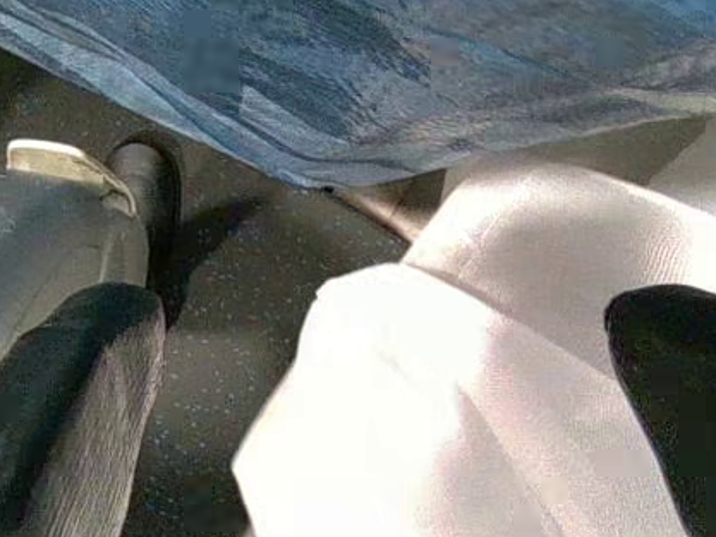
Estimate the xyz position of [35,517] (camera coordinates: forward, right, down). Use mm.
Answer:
(59, -28, 22)

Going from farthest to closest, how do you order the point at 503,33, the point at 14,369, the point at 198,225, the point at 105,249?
the point at 198,225 > the point at 105,249 > the point at 503,33 > the point at 14,369

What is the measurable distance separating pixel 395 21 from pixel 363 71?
1.18 inches

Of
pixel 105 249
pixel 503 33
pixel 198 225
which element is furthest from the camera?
pixel 198 225

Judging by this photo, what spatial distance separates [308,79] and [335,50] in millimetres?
23

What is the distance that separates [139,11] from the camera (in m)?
0.156

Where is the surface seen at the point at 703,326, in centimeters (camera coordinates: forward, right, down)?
(8.8, 4.1, 0.7)

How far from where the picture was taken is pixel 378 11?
0.380 feet

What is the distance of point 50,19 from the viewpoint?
0.719 ft

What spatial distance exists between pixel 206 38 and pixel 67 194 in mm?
98

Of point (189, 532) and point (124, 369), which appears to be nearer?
point (124, 369)

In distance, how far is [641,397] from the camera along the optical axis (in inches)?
3.90

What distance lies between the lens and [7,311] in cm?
13.3

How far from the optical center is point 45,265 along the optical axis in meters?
0.163

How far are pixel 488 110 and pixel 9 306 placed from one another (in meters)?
0.108

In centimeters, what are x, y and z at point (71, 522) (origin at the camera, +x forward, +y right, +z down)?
(6.8, -2.8, 2.5)

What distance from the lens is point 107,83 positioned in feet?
0.973

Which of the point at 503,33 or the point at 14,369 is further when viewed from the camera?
the point at 503,33

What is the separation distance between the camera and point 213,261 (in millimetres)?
606

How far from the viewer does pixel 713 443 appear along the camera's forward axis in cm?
8.5

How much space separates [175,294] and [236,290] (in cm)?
5.3
